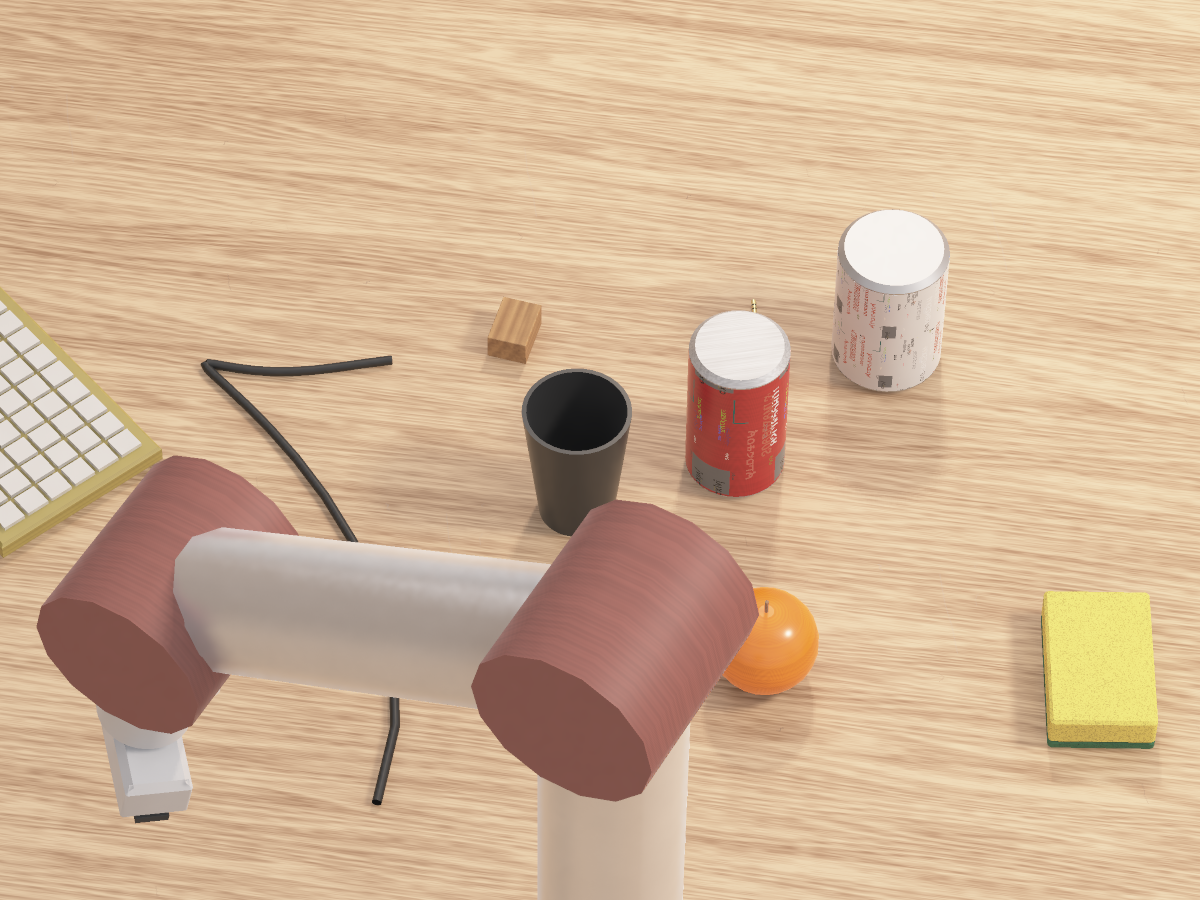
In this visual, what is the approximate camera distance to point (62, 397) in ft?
10.939

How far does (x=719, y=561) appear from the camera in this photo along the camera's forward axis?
8.411ft

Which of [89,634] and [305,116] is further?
[305,116]

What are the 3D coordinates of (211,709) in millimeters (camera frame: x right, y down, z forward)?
(-249, 166, 3194)

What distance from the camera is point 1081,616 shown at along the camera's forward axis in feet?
10.526

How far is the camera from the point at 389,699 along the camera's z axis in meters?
3.196

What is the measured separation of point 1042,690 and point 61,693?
2.065 ft

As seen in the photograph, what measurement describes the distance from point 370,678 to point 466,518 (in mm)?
642

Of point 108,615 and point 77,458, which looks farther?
point 77,458

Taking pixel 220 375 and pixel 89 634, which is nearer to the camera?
pixel 89 634

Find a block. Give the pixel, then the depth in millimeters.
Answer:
(514, 330), 3365 millimeters

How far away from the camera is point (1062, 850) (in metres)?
3.131

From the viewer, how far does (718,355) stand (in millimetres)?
3220

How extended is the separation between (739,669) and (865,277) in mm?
289

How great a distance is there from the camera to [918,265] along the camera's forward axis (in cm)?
328.4

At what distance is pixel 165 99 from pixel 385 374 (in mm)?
297

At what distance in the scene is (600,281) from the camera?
341.8 centimetres

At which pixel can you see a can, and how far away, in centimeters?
(890, 300), 327.9 centimeters

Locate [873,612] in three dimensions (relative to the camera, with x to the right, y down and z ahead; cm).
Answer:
(17.8, 10.6, 324.5)
